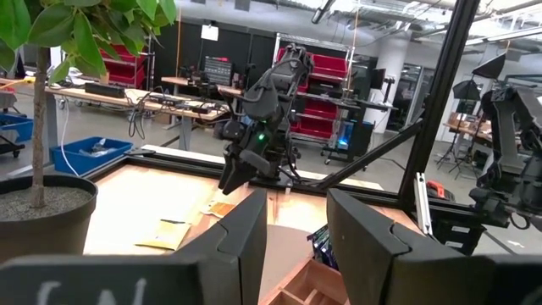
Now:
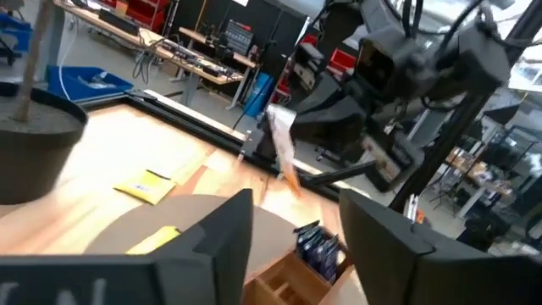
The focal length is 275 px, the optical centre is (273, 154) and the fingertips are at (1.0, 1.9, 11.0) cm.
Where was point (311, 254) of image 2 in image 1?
[329, 256]
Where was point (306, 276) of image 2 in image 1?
[332, 278]
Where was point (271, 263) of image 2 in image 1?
[293, 273]
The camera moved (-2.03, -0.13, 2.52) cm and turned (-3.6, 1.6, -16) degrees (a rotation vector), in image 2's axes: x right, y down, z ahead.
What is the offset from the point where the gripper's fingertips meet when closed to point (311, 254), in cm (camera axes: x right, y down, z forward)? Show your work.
Same point in image 1: (329, 256)
Lens distortion: small
With the camera's turn undone = (329, 256) rotated by (3.6, -1.6, 16) degrees = (293, 247)
Shift in x = 293 - 311 = -18 px
Pixels from centre = 293 - 273 = 20 px
Depth = (focal length * move right - pixels from centre * move ahead) / shift = (275 * (-2.03) - 20 * 2.52) / (-18) = (-558.25 - 50.4) / (-18) = -608.65 / (-18) = 33.8 cm
Right of the camera = (x - centre x) * depth / focal length = (311 - 273) * 33.8 / 275 = 4.7 cm
Down from the camera = (y - centre y) * depth / focal length = (254 - 154) * 33.8 / 275 = 12.3 cm
From the fingertips = (right, down, depth) - fingertips = (4.7, 12.3, 33.8) - (1.0, 1.9, 11.0) = (3.7, 10.4, 22.8) cm
Between the fingers? no
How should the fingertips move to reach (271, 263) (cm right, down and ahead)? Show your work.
Same point in image 1: (293, 273)
Lens distortion: small
With the camera's turn undone = (293, 273) rotated by (3.6, -1.6, 16) degrees = (255, 253)
Shift in x = 255 - 271 = -16 px
Pixels from centre = 255 - 273 = -18 px
Depth = (focal length * move right - pixels from centre * move ahead) / shift = (275 * (-2.03) - (-18) * 2.52) / (-16) = (-558.25 - (-45.36)) / (-16) = -512.89 / (-16) = 32.1 cm
Right of the camera = (x - centre x) * depth / focal length = (271 - 273) * 32.1 / 275 = -0.2 cm
Down from the camera = (y - centre y) * depth / focal length = (263 - 154) * 32.1 / 275 = 12.7 cm
From the fingertips = (right, down, depth) - fingertips = (-0.2, 12.7, 32.1) - (1.0, 1.9, 11.0) = (-1.2, 10.8, 21.1) cm
Between the fingers? no
